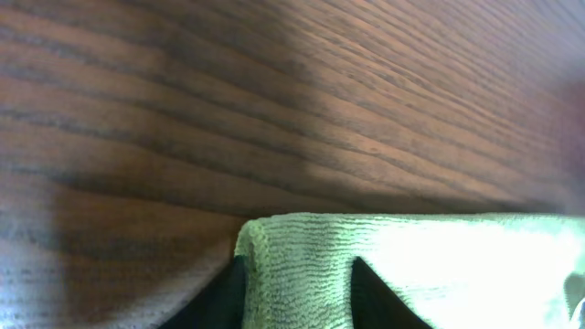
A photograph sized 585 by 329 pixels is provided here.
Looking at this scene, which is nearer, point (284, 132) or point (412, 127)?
point (284, 132)

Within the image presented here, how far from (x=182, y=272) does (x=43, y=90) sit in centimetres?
7.1

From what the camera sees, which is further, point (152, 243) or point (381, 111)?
point (381, 111)

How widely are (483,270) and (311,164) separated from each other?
0.128m

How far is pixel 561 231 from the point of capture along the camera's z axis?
8.29 inches

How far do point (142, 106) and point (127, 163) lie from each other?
1.9 centimetres

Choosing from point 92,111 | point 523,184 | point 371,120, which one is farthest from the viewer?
point 523,184

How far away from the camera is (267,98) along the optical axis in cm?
12.0

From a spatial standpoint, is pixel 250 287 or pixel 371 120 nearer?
pixel 250 287

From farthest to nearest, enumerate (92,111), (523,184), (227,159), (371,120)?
(523,184), (371,120), (227,159), (92,111)

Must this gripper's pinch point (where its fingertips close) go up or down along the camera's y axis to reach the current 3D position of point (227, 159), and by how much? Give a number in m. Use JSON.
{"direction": "up", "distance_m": 0.036}

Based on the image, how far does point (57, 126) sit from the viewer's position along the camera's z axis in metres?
0.086

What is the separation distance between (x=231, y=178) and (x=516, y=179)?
223 mm

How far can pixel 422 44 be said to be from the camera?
0.168 m

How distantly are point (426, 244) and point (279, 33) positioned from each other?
12.0cm

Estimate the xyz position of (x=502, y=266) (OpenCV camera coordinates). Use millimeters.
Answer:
(127, 62, 180)

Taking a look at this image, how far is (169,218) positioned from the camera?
102 mm

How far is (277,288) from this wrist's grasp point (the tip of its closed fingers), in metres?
0.010

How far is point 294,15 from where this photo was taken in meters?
0.125

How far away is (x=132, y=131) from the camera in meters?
0.096

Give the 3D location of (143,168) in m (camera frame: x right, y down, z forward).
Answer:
(-0.050, 0.001, 0.097)

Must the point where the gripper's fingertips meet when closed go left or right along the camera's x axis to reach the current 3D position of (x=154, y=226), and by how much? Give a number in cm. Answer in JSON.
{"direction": "left", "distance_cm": 4.6}

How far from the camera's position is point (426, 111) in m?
0.170

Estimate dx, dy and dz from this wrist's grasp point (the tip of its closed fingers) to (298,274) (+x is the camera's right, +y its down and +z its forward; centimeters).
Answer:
(0.2, 0.5, 1.0)

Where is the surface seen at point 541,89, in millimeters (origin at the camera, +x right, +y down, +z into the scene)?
(206, -63, 245)

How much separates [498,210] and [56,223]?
0.821 ft

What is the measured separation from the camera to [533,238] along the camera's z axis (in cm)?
19.3
